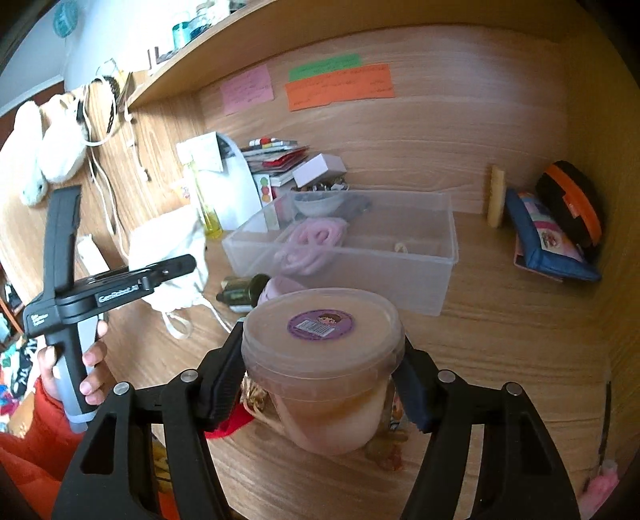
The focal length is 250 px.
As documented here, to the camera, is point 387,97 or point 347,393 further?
point 387,97

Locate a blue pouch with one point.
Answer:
(548, 244)

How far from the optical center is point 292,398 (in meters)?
0.078

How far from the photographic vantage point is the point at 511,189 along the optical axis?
302 millimetres

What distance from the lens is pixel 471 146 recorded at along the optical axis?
316 mm

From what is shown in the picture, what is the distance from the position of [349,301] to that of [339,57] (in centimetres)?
42.9

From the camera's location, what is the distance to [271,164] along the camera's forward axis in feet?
1.297

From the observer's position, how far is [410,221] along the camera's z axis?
0.337 m

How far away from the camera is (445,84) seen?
0.895 ft

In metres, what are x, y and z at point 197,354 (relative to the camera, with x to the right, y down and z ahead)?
(-0.136, 0.100, 0.244)

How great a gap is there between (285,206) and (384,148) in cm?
20.6

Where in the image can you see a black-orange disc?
[572, 200]

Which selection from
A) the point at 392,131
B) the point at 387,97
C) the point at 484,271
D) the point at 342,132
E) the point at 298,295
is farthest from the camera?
the point at 342,132

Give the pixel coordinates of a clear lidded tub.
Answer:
(324, 368)

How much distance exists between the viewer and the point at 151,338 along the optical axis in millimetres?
274

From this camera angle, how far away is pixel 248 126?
0.483 meters

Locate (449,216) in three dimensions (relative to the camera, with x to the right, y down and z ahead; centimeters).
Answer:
(14.7, -5.5, 24.4)

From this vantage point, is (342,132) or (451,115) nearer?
(451,115)

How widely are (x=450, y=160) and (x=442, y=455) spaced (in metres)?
0.430

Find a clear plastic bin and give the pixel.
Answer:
(360,256)

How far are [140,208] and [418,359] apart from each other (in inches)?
22.09
